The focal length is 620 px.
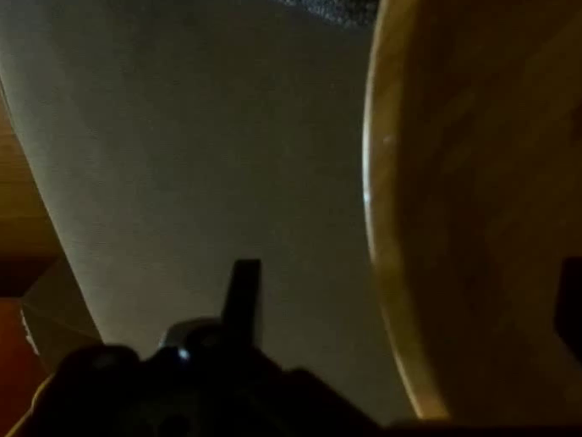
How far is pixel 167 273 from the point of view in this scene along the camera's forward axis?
0.35 metres

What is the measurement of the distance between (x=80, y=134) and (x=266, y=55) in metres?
0.12

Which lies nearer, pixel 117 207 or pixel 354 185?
pixel 354 185

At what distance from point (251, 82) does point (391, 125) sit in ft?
0.51

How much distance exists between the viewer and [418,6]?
12.7 centimetres

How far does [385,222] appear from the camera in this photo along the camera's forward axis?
0.14 meters

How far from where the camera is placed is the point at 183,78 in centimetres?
28.9

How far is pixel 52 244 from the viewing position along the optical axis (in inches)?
41.61

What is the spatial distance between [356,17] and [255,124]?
6.8cm

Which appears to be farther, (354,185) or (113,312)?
(113,312)

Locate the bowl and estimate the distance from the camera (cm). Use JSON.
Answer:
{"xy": [381, 167], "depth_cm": 13.4}

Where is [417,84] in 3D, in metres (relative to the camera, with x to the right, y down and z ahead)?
(0.028, -0.029, 0.135)

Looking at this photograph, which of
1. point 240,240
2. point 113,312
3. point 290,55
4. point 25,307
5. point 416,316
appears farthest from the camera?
point 25,307

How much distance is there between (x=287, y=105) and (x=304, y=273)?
0.275 ft

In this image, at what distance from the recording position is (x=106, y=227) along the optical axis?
354mm

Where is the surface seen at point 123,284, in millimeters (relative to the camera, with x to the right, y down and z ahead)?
(-99, 39, 370)

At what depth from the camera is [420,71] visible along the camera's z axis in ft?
0.45

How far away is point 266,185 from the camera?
0.961 feet
